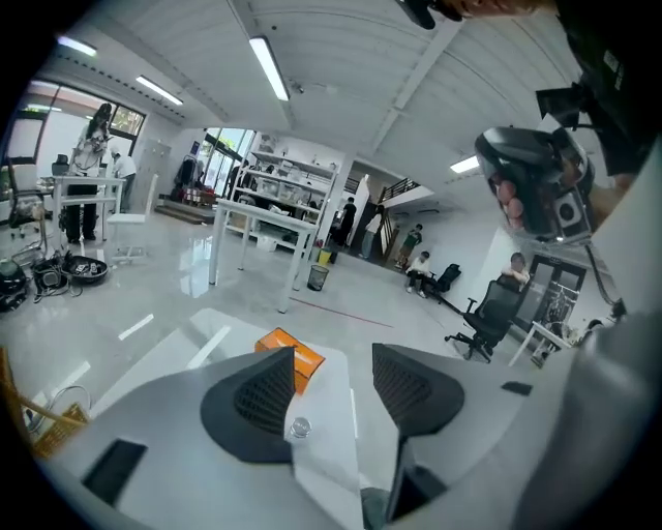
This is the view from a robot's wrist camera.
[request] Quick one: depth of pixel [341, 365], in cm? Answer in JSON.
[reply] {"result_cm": 42.5}
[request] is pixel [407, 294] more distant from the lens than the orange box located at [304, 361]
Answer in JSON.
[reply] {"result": true}
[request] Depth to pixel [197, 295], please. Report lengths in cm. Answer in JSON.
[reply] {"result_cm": 99.5}
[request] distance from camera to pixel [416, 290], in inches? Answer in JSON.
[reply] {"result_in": 150.9}
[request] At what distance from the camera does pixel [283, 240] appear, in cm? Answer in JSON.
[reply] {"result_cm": 315.9}
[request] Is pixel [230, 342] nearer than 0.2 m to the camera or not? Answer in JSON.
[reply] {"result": false}
